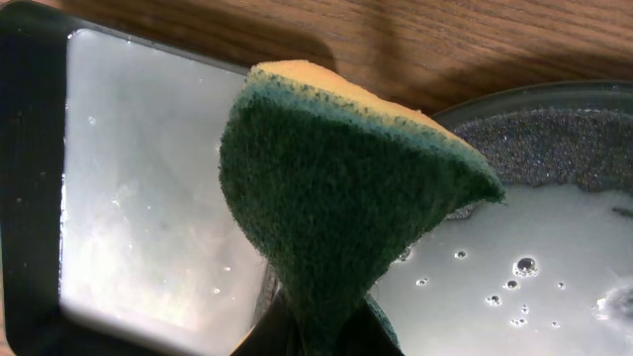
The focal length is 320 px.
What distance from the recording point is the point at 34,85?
20.2 cm

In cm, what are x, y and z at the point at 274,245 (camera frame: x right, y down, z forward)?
(-1.0, 1.5, 7.1)

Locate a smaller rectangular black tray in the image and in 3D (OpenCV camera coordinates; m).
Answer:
(30, 149), at (-0.194, -0.019, 0.213)

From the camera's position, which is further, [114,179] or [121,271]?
[121,271]

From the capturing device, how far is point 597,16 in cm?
17.4

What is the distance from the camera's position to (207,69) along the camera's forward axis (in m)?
0.207

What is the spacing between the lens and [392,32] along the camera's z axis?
189mm

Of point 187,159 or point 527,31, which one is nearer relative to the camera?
point 527,31

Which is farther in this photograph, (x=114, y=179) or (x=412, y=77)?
(x=114, y=179)

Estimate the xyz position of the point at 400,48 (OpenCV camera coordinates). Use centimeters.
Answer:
(4.8, -7.7, 19.1)

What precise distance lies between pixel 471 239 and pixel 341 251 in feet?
0.586

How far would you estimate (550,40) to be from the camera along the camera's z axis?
0.180 meters

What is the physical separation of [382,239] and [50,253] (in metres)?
0.300

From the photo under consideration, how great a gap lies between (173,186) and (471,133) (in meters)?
0.206

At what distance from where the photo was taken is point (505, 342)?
0.235m

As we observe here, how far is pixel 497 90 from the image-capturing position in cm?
19.1

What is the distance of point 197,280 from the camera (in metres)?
0.258

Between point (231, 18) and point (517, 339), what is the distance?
0.297 meters
